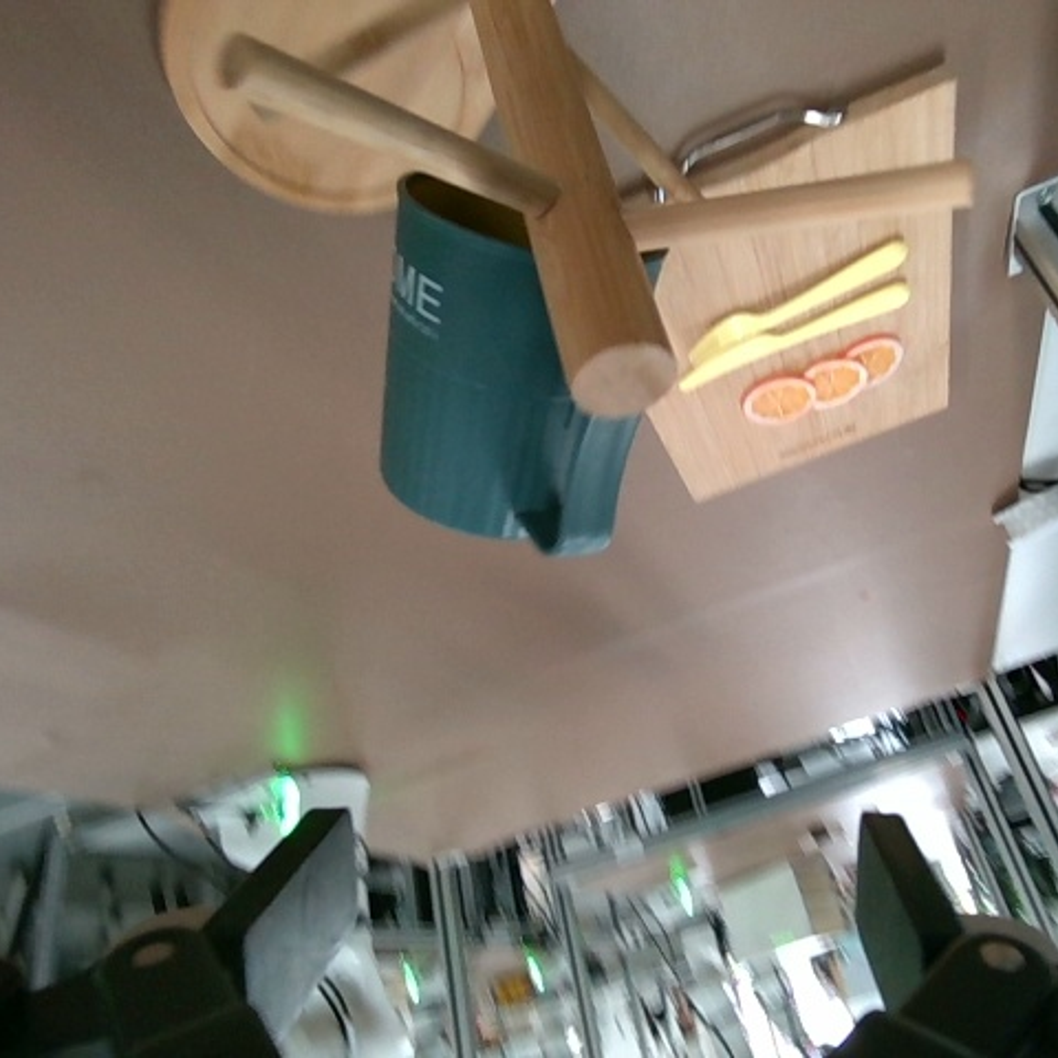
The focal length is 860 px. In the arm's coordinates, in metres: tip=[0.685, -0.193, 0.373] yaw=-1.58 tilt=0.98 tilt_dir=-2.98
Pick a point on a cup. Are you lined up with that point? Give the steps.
Cup: at (466, 397)
Going straight down, the gripper lands at: (489, 353)
Gap right in the image ≈ -0.009 m
Gap up in the image ≈ -0.013 m
Image right, in the arm's axes = (cos(yaw), sin(yaw)) = (cos(-1.58), sin(-1.58)) = (-0.009, -1.000)
Image up, in the arm's axes = (-sin(yaw), cos(yaw)) = (1.000, -0.009)
Move = gap right · image right + gap up · image up = -0.009 · (-0.009, -1.000) + (-0.013) · (1.000, -0.009) = (-0.013, 0.009) m
Goal = tip + move = (0.685, -0.193) + (-0.013, 0.009) = (0.672, -0.184) m
Length of the move = √((-0.013)² + 0.009²) = 0.016 m
Lined up (within 0.02 m)? 0.016 < 0.02, so yes
